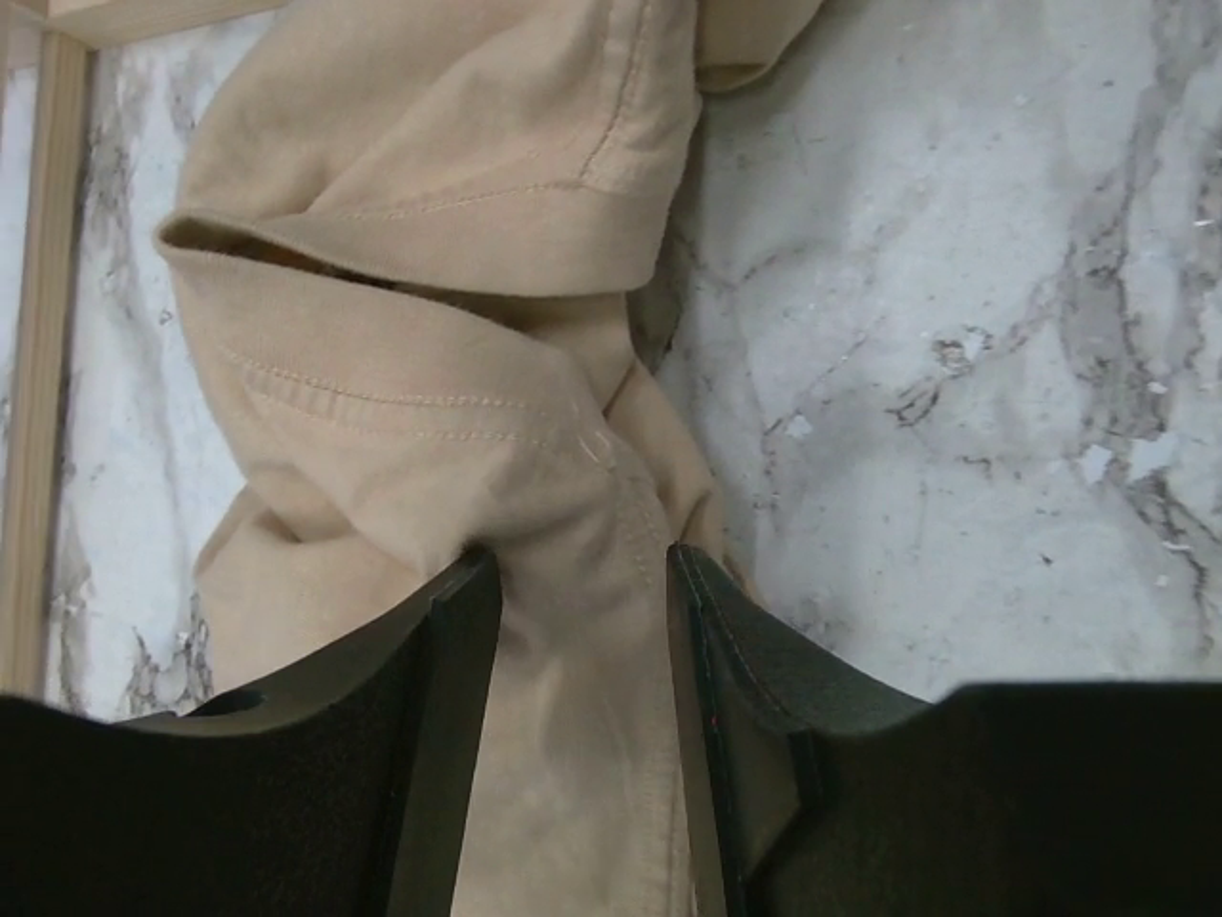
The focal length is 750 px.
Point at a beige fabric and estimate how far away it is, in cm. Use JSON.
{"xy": [413, 228], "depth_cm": 16.0}
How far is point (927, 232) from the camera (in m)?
0.186
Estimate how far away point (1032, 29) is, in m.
0.177
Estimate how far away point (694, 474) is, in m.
0.187
